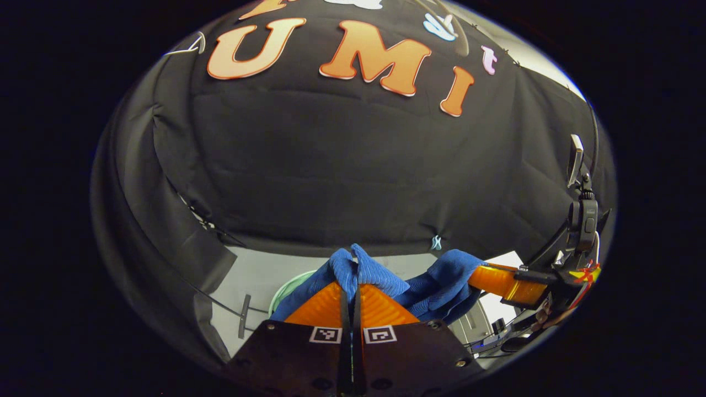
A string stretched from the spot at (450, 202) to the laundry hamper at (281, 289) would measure 100.7 cm.
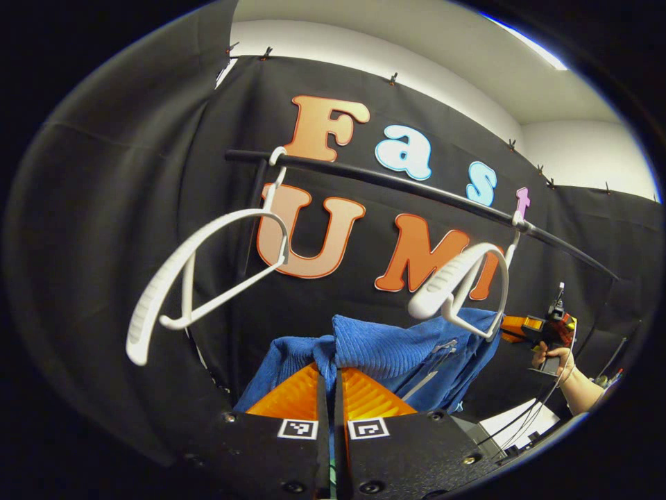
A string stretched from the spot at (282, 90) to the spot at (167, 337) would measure 103.3 cm.
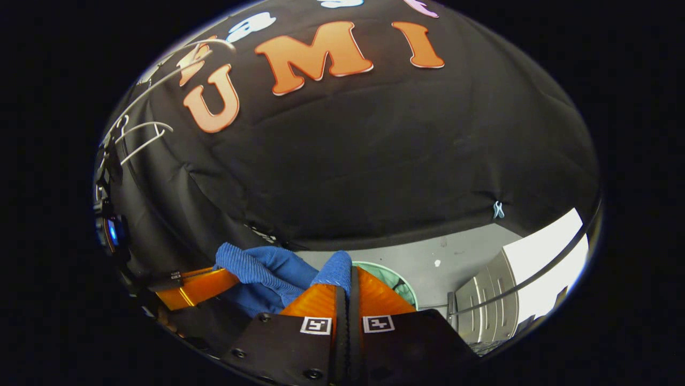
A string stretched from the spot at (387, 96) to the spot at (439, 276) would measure 111.1 cm.
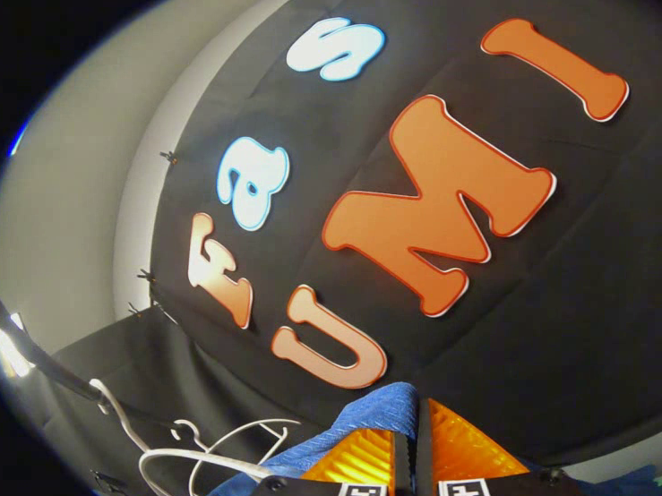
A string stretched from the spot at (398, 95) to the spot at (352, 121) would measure 10.5 cm.
